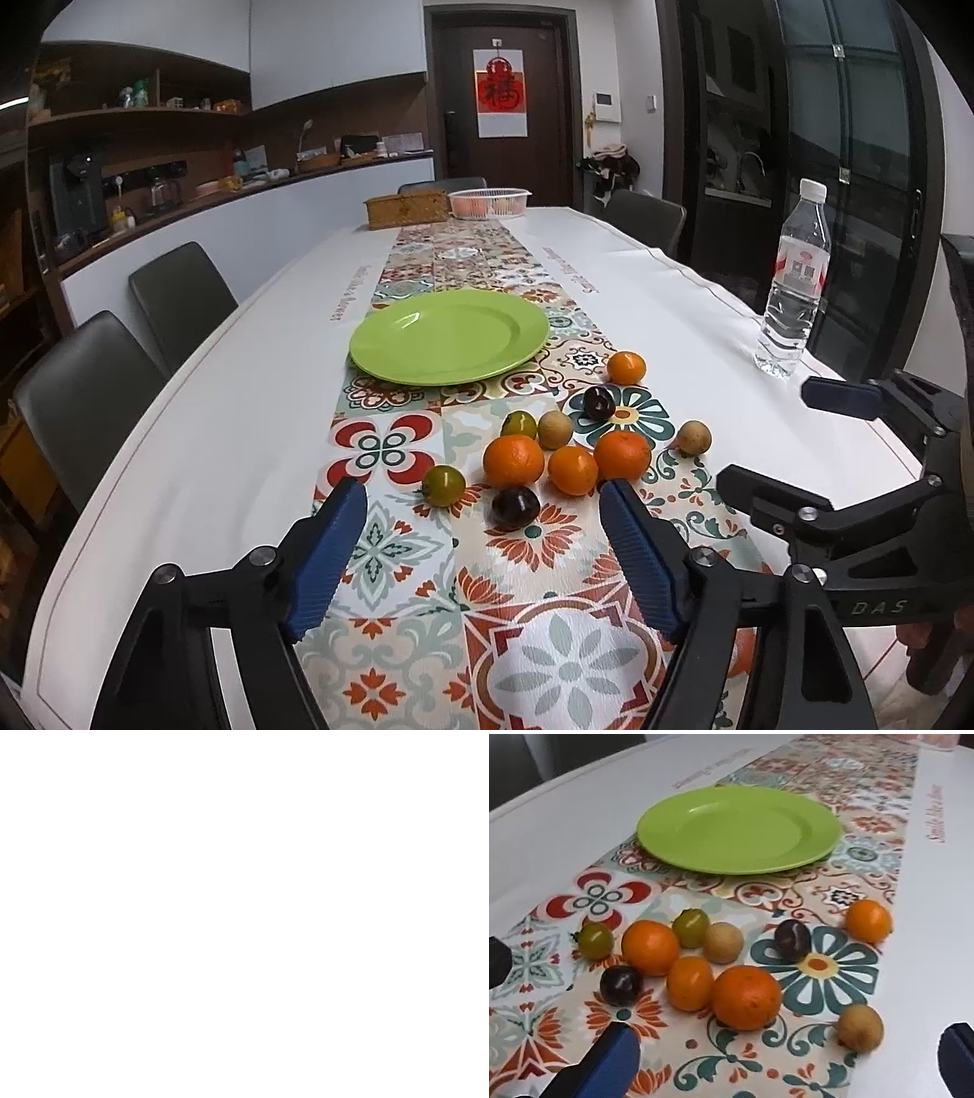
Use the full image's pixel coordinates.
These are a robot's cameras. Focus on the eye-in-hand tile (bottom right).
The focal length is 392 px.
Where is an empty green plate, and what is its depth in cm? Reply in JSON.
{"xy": [739, 828], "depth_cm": 42.6}
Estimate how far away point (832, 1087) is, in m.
0.20
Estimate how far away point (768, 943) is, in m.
0.29
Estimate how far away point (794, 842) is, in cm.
40.5
